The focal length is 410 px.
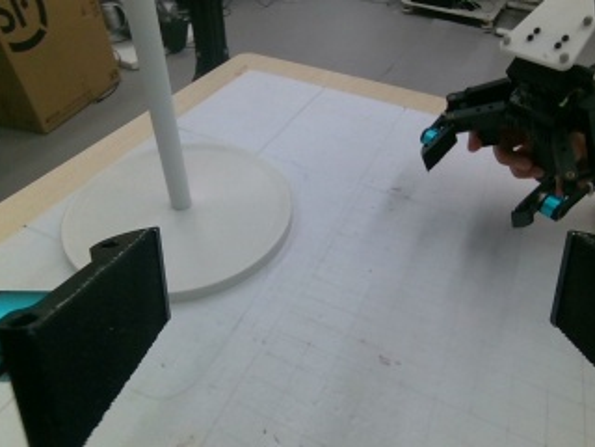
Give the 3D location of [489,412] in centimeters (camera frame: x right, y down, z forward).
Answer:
(12.9, 12.7, 26.2)

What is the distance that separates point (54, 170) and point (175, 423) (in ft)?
1.13

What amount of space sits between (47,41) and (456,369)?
180.7 cm

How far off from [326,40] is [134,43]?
2392 mm

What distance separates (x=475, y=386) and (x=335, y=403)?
0.327ft

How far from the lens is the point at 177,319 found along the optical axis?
311 millimetres

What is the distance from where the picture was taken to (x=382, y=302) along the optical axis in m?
0.33

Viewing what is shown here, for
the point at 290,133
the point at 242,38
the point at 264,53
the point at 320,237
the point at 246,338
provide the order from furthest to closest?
the point at 242,38, the point at 264,53, the point at 290,133, the point at 320,237, the point at 246,338

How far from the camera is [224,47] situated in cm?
139.4

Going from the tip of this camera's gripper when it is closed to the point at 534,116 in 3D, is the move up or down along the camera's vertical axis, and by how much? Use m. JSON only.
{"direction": "up", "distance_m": 0.092}

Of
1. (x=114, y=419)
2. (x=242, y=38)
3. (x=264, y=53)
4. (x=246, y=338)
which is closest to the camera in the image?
(x=114, y=419)

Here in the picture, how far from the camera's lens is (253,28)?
2.54 metres

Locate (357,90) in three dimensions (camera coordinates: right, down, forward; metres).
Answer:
(0.096, -0.210, 0.633)

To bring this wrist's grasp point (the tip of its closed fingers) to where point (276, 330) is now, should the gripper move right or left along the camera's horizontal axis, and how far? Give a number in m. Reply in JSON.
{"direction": "left", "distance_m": 0.032}

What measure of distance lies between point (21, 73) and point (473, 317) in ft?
5.61

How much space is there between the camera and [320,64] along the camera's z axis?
7.113 ft

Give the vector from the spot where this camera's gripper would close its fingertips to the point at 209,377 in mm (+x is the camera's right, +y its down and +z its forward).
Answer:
(-76, 97, 166)

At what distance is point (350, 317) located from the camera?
315mm

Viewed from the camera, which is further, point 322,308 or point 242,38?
point 242,38

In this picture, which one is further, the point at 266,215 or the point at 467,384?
the point at 266,215

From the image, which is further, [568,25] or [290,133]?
[290,133]

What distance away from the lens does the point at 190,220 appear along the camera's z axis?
1.228 ft

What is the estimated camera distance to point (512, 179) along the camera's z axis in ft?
1.48

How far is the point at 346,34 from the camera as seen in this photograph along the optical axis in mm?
2523

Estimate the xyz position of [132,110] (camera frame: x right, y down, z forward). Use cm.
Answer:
(-70.8, -48.6, 178.2)

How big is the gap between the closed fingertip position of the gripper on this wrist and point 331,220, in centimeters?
28.3

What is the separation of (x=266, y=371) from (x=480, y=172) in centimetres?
33.7
